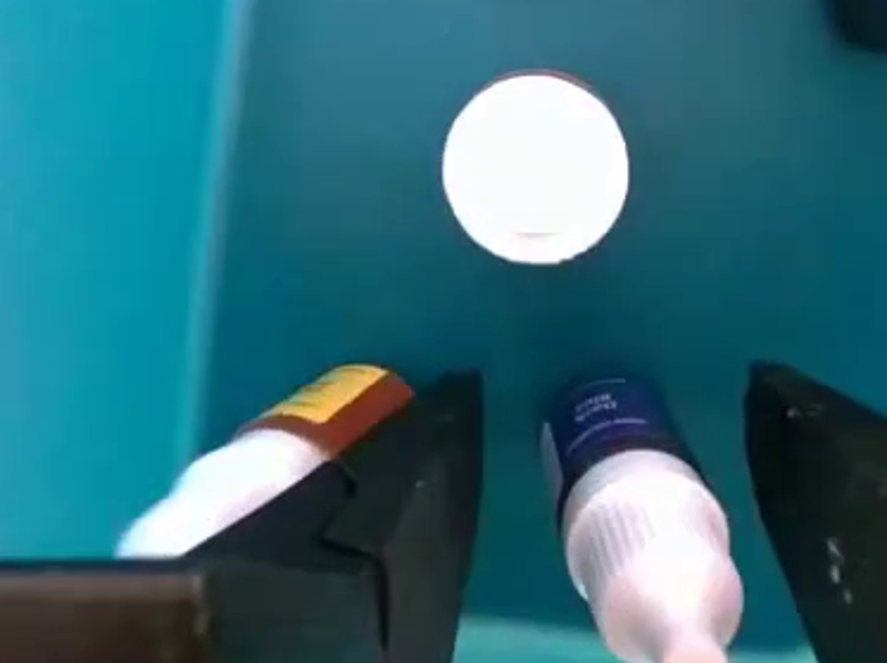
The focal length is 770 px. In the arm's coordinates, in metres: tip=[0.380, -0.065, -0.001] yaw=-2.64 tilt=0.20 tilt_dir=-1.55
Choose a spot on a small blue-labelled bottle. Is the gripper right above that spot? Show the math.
Small blue-labelled bottle: pixel (631, 507)
Spot straight below the gripper: (608, 384)
Gap right in the image ≈ -0.003 m
Gap up in the image ≈ -0.002 m
Image right, in the arm's axes = (cos(yaw), sin(yaw)) = (cos(-2.64), sin(-2.64)) = (-0.877, -0.481)
Image up, in the arm's axes = (-sin(yaw), cos(yaw)) = (0.481, -0.877)
Move = gap right × image right + gap up × image up = -0.003 × (-0.877, -0.481) + (-0.002) × (0.481, -0.877) = (0.002, 0.003) m
New position = tip + move = (0.380, -0.065) + (0.002, 0.003) = (0.382, -0.062) m
Distance to move = √(0.002² + 0.003²) = 0.004 m
Lined up (within 0.02 m)? 0.004 < 0.02, so yes
